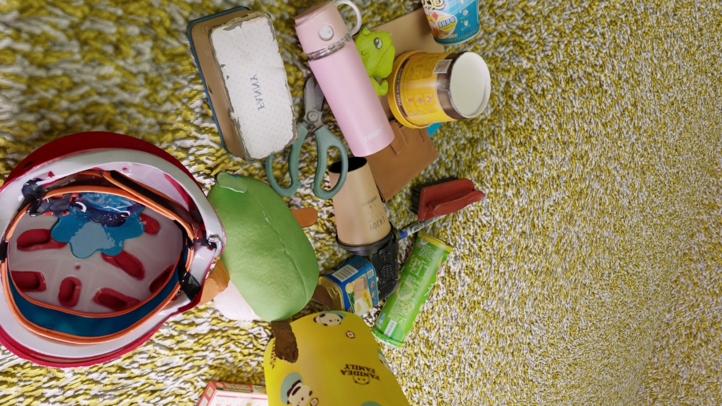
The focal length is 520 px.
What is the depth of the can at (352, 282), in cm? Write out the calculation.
Opposite edges: (332, 301), (376, 275)
Physical size parallel to the image plane ≈ 8.6 cm
Size in the image = √((376 - 332)² + (301 - 275)²) = 51 px
Depth = focal length · physical size / size in the image = 520 · 8.6 / 51 = 87.7 cm
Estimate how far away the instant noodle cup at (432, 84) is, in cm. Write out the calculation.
Opposite edges: (388, 89), (490, 89)
Physical size parallel to the image plane ≈ 15.2 cm
Size in the image = 490 - 388 = 102 px
Depth = focal length · physical size / size in the image = 520 · 15.2 / 102 = 77.5 cm
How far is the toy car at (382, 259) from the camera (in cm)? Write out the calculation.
Opposite edges: (392, 229), (393, 291)
Physical size parallel to the image plane ≈ 11.0 cm
Size in the image = √((393 - 392)² + (291 - 229)²) = 62 px
Depth = focal length · physical size / size in the image = 520 · 11.0 / 62 = 92.3 cm
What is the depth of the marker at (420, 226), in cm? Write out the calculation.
Opposite edges: (399, 238), (445, 215)
Physical size parallel to the image plane ≈ 9.6 cm
Size in the image = √((445 - 399)² + (238 - 215)²) = 51 px
Depth = focal length · physical size / size in the image = 520 · 9.6 / 51 = 97.9 cm
